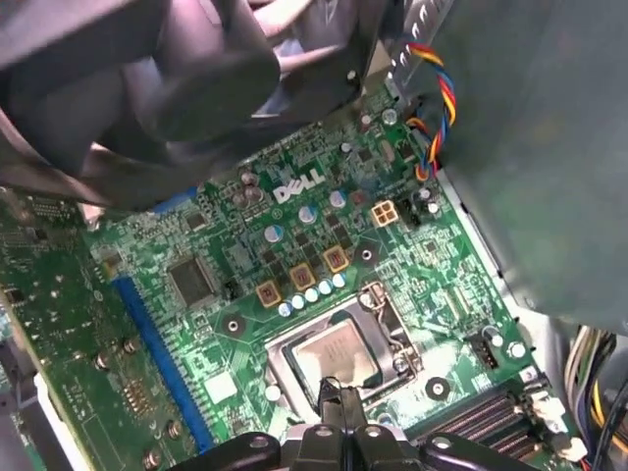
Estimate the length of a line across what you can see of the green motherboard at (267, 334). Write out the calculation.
Physical size: about 18.9 cm
Edge pixels: (53, 393), (488, 275)
Apparent size = sqrt((488 - 53)^2 + (393 - 275)^2) = 451 px
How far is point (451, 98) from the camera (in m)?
0.12
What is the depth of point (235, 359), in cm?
19.4
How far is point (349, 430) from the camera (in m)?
0.12
